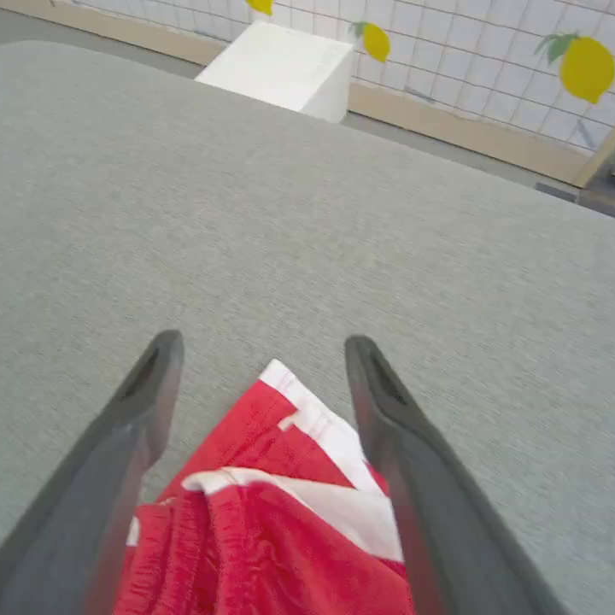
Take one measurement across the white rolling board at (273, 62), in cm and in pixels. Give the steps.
Physical span ≈ 24.7 cm
Opposite edges: (226, 48), (349, 85)
Apparent span = √((349 − 226)² + (85 − 48)²) = 128 px
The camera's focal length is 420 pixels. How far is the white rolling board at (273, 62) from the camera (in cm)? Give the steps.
Depth = focal length × physical span / apparent span = 420 × 24.7 / 128 = 81.0 cm
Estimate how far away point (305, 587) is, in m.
0.18
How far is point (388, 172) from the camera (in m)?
0.34
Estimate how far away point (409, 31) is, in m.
0.71
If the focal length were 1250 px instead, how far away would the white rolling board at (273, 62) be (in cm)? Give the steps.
Depth = focal length × physical span / apparent span = 1250 × 24.7 / 128 = 241.2 cm
